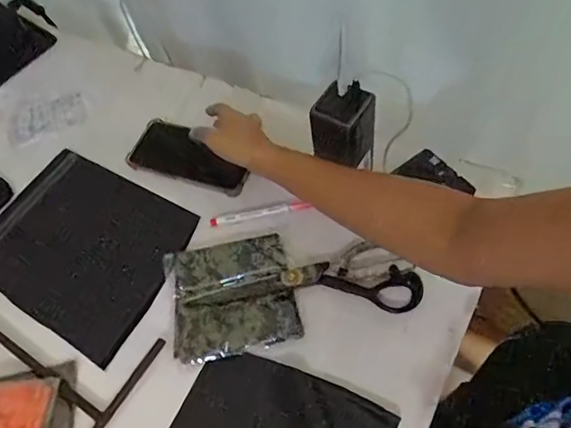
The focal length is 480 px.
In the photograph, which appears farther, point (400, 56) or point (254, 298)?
point (400, 56)

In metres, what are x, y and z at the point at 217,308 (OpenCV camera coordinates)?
(-0.071, 0.099, 0.498)

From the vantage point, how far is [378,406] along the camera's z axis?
1.423 ft

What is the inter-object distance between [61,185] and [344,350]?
0.435 metres

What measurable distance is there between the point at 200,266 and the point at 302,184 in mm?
155

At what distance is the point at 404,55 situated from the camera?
0.776 meters

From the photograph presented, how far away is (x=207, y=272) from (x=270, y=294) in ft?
0.255

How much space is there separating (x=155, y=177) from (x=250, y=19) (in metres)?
0.442

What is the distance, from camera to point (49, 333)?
1.718ft

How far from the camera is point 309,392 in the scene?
1.474 feet

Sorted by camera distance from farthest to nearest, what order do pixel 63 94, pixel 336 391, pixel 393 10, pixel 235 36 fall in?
pixel 235 36 > pixel 63 94 > pixel 393 10 > pixel 336 391

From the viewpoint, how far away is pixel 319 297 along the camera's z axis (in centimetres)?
49.5

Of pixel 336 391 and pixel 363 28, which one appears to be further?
pixel 363 28

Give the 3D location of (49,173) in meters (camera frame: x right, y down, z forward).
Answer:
(-0.322, -0.055, 0.652)

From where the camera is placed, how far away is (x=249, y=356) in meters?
0.474

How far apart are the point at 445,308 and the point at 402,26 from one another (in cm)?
42.1

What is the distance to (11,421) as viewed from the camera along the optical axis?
1.486 ft

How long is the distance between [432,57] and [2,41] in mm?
672

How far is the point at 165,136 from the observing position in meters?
0.638

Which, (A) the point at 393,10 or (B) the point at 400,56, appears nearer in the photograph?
(A) the point at 393,10

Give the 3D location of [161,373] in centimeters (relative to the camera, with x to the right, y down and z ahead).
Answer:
(-12.6, 16.3, 48.6)

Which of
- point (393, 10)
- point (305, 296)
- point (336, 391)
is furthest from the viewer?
point (393, 10)

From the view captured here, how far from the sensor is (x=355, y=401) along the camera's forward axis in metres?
0.439
